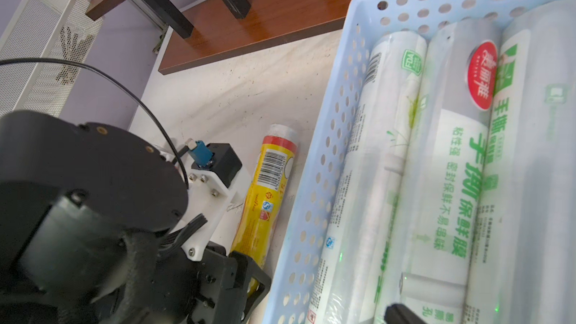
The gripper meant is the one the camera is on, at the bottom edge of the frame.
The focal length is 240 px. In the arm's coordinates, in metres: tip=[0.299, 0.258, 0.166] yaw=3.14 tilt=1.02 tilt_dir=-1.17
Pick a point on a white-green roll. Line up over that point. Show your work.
White-green roll: pixel (347, 282)
Where the gripper would land: (346, 312)
Gap right in the picture: about 0.003 m
Gap up in the picture: about 0.019 m
Picture right, in the arm's axes = (cos(yaw), sin(yaw)) = (cos(3.14), sin(3.14)) = (-1.000, 0.002)
Picture up, in the arm's axes = (-sin(yaw), cos(yaw)) = (-0.002, -1.000)
Move = gap right * picture right + gap up * picture up = 0.003 * (-1.000, 0.002) + 0.019 * (-0.002, -1.000) = (-0.003, -0.019) m
Target = tip + move = (0.299, 0.258) + (-0.003, -0.019) = (0.296, 0.239) m
Length of the move = sqrt((-0.003)^2 + (-0.019)^2) = 0.019 m
Lined up to begin with (within 0.02 m)? 0.019 < 0.02, so yes
